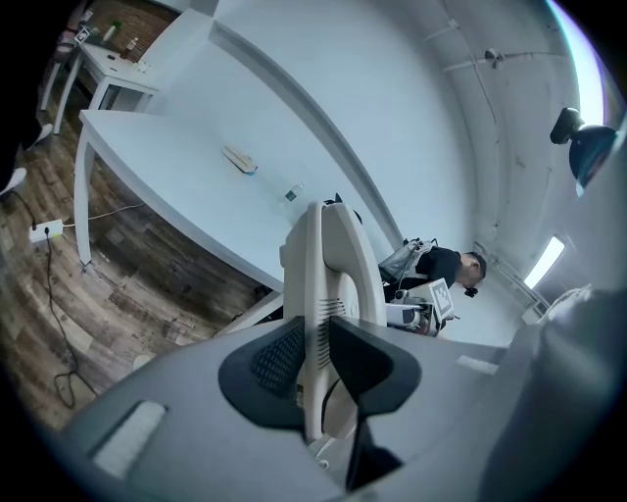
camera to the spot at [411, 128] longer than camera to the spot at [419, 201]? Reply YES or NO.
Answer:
NO
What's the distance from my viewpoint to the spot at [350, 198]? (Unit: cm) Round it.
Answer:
The camera is 151cm from the spot at [350, 198].
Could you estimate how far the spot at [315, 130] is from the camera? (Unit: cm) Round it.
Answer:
I'd estimate 112cm.
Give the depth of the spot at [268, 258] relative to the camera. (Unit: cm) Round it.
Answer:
48cm or so.
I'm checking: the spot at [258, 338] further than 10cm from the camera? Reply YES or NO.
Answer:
NO
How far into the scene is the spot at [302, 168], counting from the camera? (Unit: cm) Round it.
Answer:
126cm.
